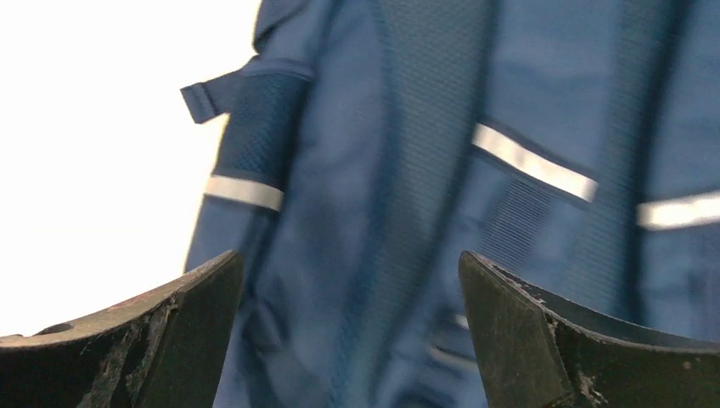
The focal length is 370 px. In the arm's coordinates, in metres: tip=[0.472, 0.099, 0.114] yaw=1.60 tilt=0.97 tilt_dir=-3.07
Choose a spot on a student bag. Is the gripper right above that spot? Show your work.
Student bag: at (407, 170)
Spot straight below the gripper: (355, 255)
Error right in the picture: about 0.025 m
Error up in the picture: about 0.041 m
Picture right, in the arm's axes = (cos(yaw), sin(yaw)) = (cos(1.60), sin(1.60)) = (-0.029, 1.000)
Picture up, in the arm's axes = (-sin(yaw), cos(yaw)) = (-1.000, -0.029)
Move = error right * picture right + error up * picture up = 0.025 * (-0.029, 1.000) + 0.041 * (-1.000, -0.029) = (-0.042, 0.024) m
New position = tip + move = (0.472, 0.099) + (-0.042, 0.024) = (0.430, 0.123) m
Length of the move = sqrt((-0.042)^2 + 0.024^2) = 0.048 m
Lined up (within 0.02 m)? 0.048 >= 0.02, so no
